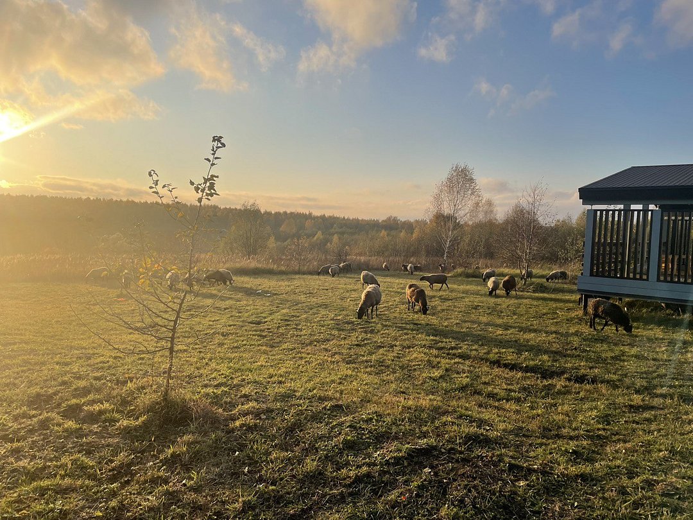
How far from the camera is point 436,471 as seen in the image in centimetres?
308

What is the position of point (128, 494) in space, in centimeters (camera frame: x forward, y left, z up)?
(277, 177, -190)

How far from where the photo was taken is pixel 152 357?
242 inches

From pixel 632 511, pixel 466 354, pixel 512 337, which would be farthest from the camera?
pixel 512 337

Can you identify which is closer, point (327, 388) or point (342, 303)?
point (327, 388)

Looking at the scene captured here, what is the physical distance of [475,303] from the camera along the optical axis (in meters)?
12.2

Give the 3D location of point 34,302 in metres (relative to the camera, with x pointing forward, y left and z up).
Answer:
(10.89, 9.95, -1.34)

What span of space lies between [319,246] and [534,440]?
151 ft

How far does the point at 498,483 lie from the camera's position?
2.92 metres

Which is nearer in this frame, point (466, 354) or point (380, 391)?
point (380, 391)

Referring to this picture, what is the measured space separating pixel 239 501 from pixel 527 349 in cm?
641

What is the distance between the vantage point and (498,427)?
3.90 m

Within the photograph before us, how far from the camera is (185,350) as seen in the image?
266 inches

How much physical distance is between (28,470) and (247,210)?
106ft

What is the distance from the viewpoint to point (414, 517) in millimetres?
2562

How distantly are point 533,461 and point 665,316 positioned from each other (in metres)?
9.53

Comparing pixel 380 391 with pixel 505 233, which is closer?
pixel 380 391

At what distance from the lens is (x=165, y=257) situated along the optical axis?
4.74 metres

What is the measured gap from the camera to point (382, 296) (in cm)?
1401

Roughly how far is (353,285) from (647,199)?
454 inches

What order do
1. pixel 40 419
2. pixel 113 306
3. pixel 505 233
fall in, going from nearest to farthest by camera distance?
1. pixel 40 419
2. pixel 113 306
3. pixel 505 233

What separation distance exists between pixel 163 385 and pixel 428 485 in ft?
12.3

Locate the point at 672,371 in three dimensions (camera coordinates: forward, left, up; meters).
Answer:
(5.88, -5.61, -1.92)
